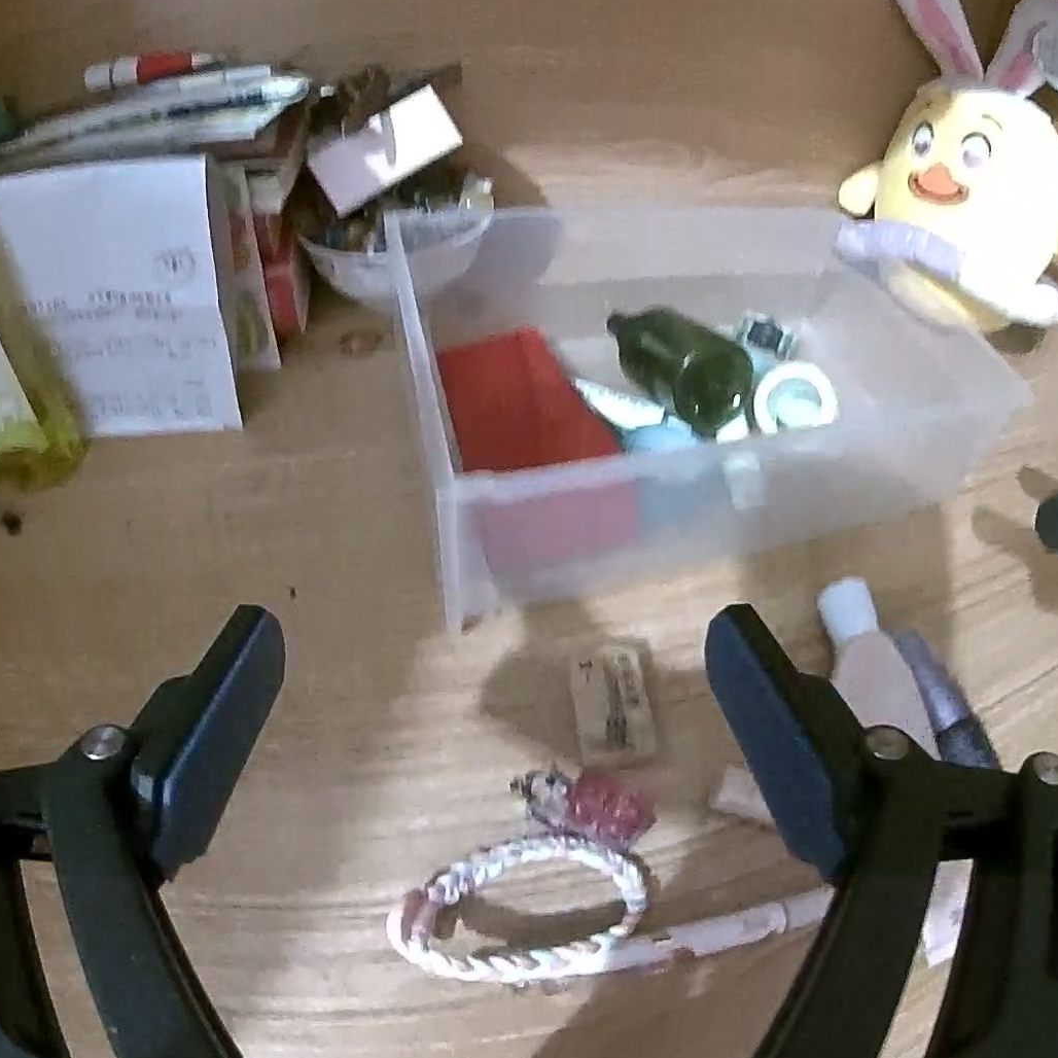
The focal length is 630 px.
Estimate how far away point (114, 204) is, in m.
0.195
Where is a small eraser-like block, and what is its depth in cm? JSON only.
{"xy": [607, 679], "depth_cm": 19.2}
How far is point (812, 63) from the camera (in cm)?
33.4
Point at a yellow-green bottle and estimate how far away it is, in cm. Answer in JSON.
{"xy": [19, 410], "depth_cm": 22.0}
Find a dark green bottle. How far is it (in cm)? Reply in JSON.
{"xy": [676, 358], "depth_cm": 24.5}
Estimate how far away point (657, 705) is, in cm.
19.3
